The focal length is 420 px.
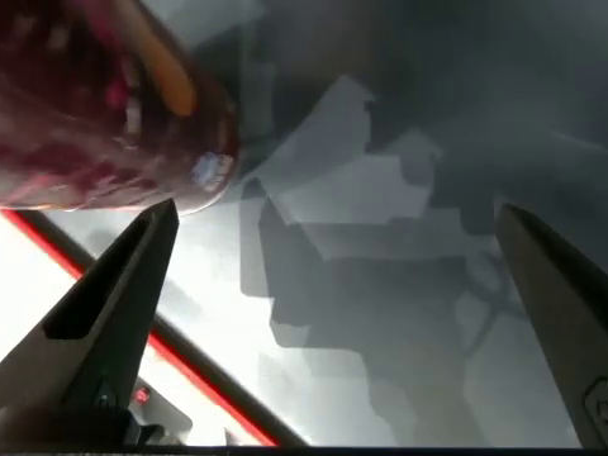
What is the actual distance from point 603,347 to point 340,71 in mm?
159

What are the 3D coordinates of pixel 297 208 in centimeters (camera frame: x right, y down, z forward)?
(-0.3, -0.9, 19.3)

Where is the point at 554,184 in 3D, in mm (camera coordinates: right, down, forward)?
(115, -20, 190)

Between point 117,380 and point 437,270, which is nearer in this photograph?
point 117,380

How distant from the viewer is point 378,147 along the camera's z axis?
19.5cm

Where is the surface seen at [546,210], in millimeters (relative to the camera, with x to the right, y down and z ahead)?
(111, -8, 190)

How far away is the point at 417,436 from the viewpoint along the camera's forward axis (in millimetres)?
183

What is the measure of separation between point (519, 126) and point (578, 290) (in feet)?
0.423

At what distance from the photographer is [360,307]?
0.189 m

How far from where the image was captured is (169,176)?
0.148 metres

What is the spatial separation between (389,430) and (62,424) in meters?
0.154

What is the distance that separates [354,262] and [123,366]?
12.0cm

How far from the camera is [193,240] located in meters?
0.194

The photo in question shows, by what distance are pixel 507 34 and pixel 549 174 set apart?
0.068 metres

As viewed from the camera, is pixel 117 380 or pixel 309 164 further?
pixel 309 164

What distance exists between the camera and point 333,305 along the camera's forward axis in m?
0.189

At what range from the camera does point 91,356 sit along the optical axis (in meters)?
0.074

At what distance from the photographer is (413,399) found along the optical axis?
0.607 feet

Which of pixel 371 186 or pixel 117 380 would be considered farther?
pixel 371 186

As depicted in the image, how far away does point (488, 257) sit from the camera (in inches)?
7.43

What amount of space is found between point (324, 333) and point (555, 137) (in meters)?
0.139
